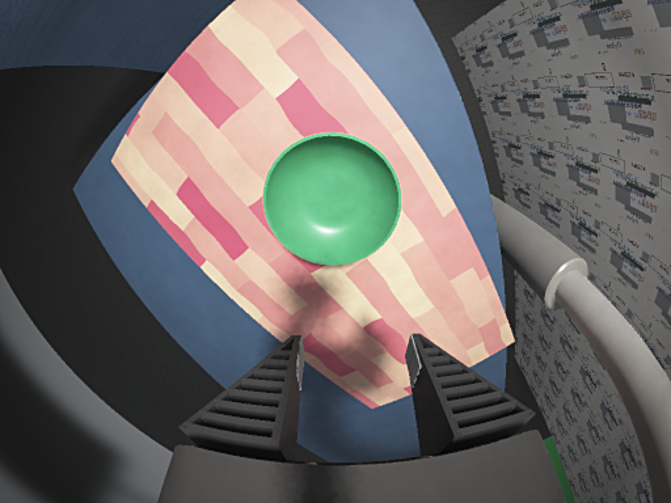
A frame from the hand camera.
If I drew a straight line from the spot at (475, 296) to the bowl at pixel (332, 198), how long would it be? About 8.7 in
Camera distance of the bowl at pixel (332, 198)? About 10.0 in
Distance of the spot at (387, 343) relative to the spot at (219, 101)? About 14.2 in
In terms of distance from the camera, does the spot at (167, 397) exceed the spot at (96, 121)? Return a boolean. True
